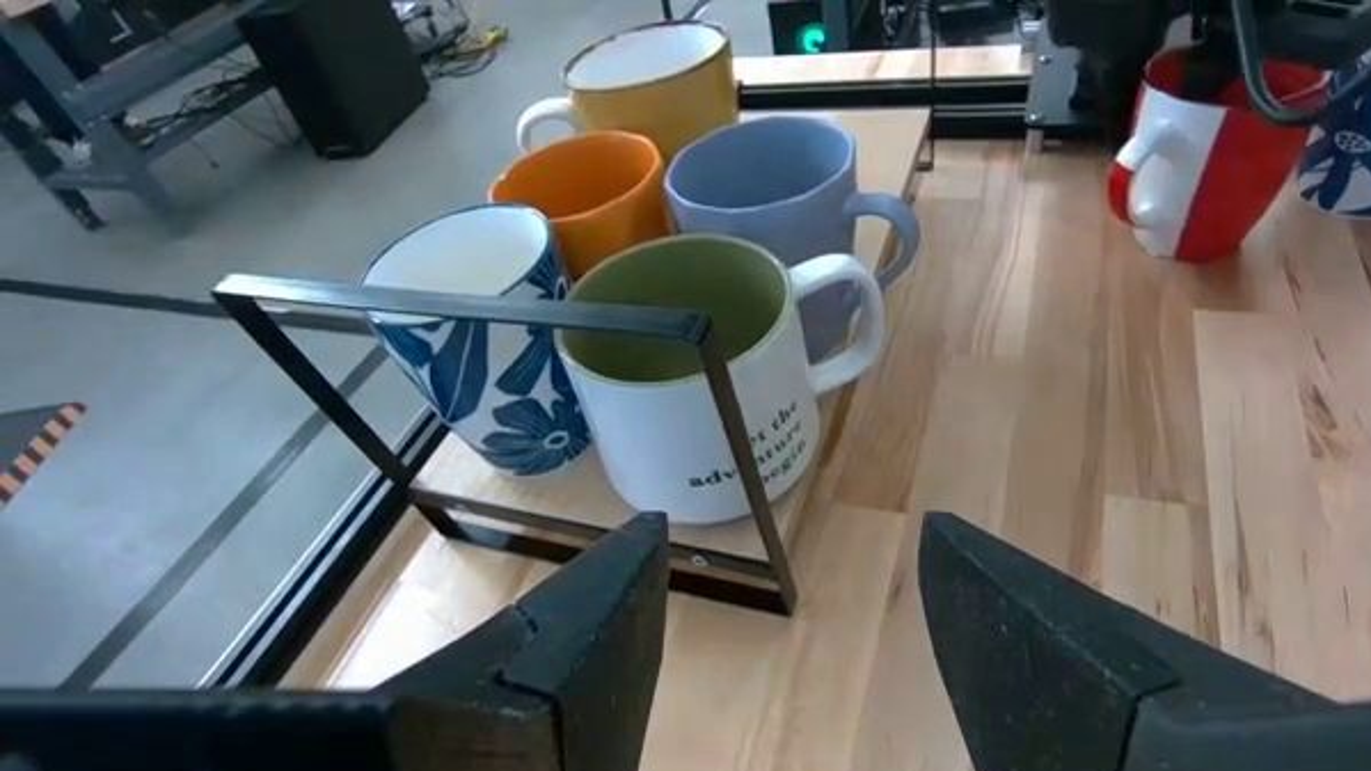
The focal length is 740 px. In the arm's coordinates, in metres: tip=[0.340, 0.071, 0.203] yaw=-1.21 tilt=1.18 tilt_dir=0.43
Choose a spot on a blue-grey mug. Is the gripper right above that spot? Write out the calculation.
Blue-grey mug: pixel (761, 181)
Where the gripper would land: below the picture
Gap right in the picture ≈ -0.012 m
Gap up in the picture ≈ 0.289 m
Picture right, in the arm's axes = (cos(yaw), sin(yaw)) = (cos(-1.21), sin(-1.21)) = (0.353, -0.936)
Picture up, in the arm's axes = (-sin(yaw), cos(yaw)) = (0.936, 0.353)
Move = gap right · picture right + gap up · picture up = -0.012 · (0.353, -0.936) + 0.289 · (0.936, 0.353) = (0.266, 0.113) m
Target = tip + move = (0.340, 0.071) + (0.266, 0.113) = (0.606, 0.184) m
Length of the move = √(0.266² + 0.113²) = 0.289 m
Lined up (within 0.02 m)? 0.289 ≥ 0.02, so no
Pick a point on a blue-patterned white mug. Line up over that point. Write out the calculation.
Blue-patterned white mug: pixel (486, 369)
Where the gripper would land: below the picture
Gap right in the picture ≈ -0.125 m
Gap up in the picture ≈ 0.162 m
Picture right, in the arm's axes = (cos(yaw), sin(yaw)) = (cos(-1.21), sin(-1.21)) = (0.353, -0.936)
Picture up, in the arm's axes = (-sin(yaw), cos(yaw)) = (0.936, 0.353)
Move = gap right · picture right + gap up · picture up = -0.125 · (0.353, -0.936) + 0.162 · (0.936, 0.353) = (0.108, 0.174) m
Target = tip + move = (0.340, 0.071) + (0.108, 0.174) = (0.448, 0.245) m
Length of the move = √(0.108² + 0.174²) = 0.205 m
Lined up before moving (within 0.02 m)? 0.205 ≥ 0.02, so no
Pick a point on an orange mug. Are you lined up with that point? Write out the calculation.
Orange mug: pixel (591, 175)
Where the gripper would land: below the picture
Gap right in the picture ≈ -0.098 m
Gap up in the picture ≈ 0.303 m
Picture right, in the arm's axes = (cos(yaw), sin(yaw)) = (cos(-1.21), sin(-1.21)) = (0.353, -0.936)
Picture up, in the arm's axes = (-sin(yaw), cos(yaw)) = (0.936, 0.353)
Move = gap right · picture right + gap up · picture up = -0.098 · (0.353, -0.936) + 0.303 · (0.936, 0.353) = (0.249, 0.199) m
Target = tip + move = (0.340, 0.071) + (0.249, 0.199) = (0.589, 0.270) m
Length of the move = √(0.249² + 0.199²) = 0.319 m
Lined up (within 0.02 m)? 0.319 ≥ 0.02, so no
